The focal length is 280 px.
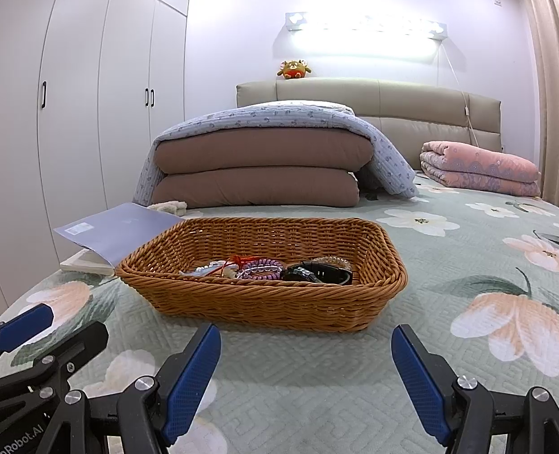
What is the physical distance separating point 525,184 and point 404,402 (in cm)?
148.1

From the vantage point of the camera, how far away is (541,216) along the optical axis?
25.65 inches

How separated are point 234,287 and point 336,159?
0.589 metres

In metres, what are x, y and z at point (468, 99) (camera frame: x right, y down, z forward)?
(1.274, -0.942, 1.442)

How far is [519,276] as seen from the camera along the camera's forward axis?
294 millimetres

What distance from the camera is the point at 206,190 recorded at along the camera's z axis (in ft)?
2.490

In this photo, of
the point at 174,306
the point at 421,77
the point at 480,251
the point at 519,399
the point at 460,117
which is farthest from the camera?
the point at 421,77

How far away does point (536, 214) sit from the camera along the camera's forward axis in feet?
2.188

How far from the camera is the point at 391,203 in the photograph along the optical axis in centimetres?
74.4

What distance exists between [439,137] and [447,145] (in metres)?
0.540

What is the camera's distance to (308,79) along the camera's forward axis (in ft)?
5.442

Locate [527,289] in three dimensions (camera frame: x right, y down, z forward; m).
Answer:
(0.340, 0.078, 0.259)

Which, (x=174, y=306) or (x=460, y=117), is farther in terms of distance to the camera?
(x=460, y=117)

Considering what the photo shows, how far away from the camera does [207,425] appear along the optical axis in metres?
0.150

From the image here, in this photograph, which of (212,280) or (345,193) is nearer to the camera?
(212,280)

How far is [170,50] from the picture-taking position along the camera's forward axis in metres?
1.682

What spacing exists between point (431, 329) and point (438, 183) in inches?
48.51

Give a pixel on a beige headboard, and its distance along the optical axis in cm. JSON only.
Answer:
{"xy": [399, 95], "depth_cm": 154.1}
